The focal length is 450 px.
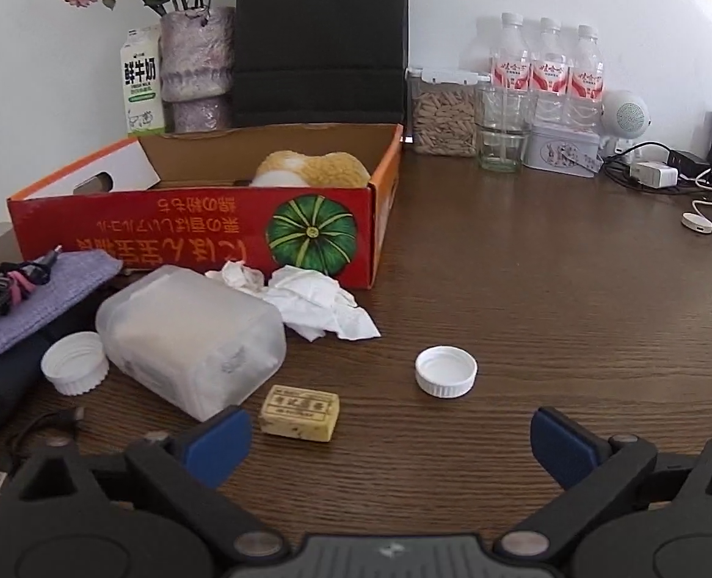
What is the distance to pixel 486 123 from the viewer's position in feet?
1.90

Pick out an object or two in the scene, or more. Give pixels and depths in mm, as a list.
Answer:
- red box (198, 229): 292 mm

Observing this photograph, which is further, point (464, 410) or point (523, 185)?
point (523, 185)

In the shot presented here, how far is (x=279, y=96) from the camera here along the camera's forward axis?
0.62 meters

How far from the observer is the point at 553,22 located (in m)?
0.56

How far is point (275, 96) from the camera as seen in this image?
2.039ft

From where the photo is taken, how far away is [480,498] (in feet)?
0.53

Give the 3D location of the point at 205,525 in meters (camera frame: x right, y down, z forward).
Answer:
(-0.024, 0.036, 0.060)

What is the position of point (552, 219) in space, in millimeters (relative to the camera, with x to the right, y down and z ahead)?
(193, -70, 418)

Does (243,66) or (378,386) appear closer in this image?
(378,386)

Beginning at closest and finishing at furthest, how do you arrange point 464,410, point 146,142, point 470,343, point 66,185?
point 464,410 < point 470,343 < point 66,185 < point 146,142

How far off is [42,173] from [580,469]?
1174 mm

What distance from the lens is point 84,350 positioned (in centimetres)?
22.3

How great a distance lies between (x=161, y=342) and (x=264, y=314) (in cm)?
5.2

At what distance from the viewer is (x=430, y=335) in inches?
10.09

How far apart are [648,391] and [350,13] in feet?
1.90

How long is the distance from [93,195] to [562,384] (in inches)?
13.14

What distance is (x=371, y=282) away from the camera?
0.981 ft
